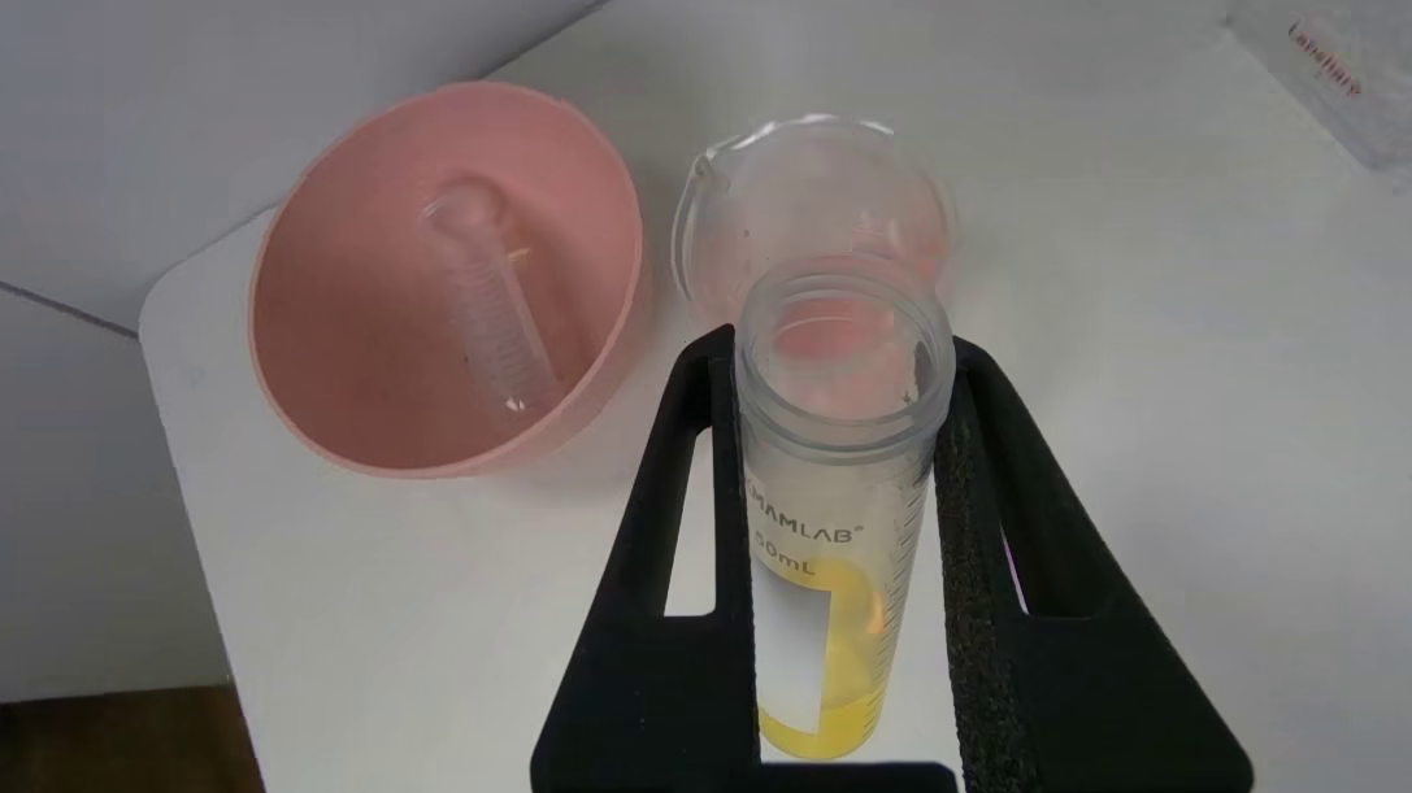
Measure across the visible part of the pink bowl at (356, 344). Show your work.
Real size ≈ 14.5 cm
Edge pixels: (250, 306), (643, 256)
Size in pixels = √((643 - 250)² + (306 - 256)²) = 396 px
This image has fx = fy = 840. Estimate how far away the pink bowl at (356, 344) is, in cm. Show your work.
Depth = focal length · real size / size in pixels = 840 · 14.5 / 396 = 30.8 cm
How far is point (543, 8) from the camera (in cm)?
39.5
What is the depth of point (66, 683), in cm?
71.2
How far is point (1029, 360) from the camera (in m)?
0.324
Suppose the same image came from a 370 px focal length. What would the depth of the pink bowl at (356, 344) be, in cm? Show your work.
Depth = focal length · real size / size in pixels = 370 · 14.5 / 396 = 13.5 cm
